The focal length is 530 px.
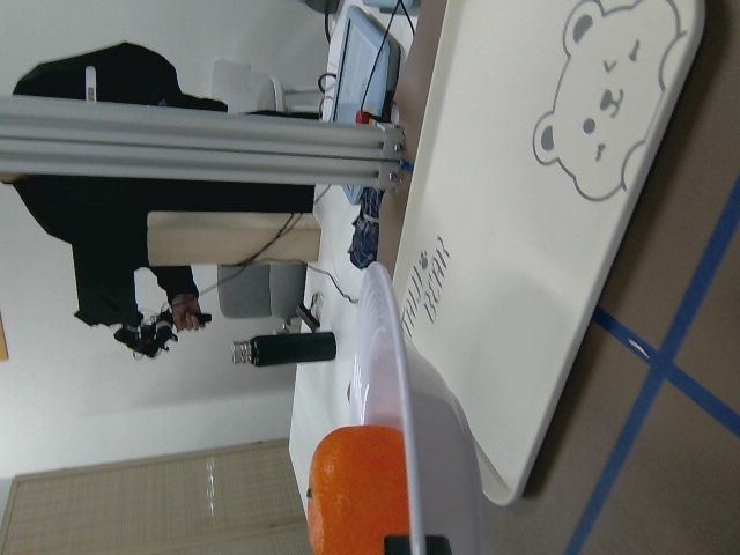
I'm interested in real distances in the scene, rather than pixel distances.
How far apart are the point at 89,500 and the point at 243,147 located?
2123 millimetres

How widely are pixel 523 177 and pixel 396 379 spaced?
0.214 metres

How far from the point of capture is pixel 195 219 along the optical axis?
49.46 inches

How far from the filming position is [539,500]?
0.392 meters

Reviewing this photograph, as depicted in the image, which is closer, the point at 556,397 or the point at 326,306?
the point at 556,397

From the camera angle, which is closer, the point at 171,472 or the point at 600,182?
the point at 600,182

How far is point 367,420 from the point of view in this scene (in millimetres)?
289

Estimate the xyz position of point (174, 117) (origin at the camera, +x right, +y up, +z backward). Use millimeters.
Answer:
(-185, 149, -501)

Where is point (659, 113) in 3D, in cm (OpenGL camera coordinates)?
(15.0, 8.4, -27.8)

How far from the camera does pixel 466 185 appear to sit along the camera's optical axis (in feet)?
1.538

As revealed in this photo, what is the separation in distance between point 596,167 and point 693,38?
0.086 m

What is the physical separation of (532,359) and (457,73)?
10.29 inches

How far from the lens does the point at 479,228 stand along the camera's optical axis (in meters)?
0.451

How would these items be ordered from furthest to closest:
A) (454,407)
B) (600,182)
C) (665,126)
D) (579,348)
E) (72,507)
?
(72,507) → (579,348) → (600,182) → (665,126) → (454,407)

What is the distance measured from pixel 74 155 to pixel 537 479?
0.479 m

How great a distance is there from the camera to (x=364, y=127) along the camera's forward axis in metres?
0.577

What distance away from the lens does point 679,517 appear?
284 mm

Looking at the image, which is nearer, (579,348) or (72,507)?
(579,348)

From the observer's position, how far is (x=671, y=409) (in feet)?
0.941

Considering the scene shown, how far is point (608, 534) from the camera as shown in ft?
1.083

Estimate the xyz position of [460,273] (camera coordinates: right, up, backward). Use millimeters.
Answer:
(80, 2, -481)

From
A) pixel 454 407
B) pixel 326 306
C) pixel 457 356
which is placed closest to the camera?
pixel 454 407

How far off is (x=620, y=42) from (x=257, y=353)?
98.8cm
